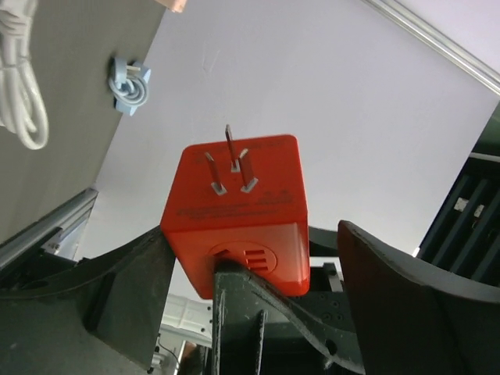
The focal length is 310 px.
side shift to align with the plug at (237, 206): 0.8 centimetres left
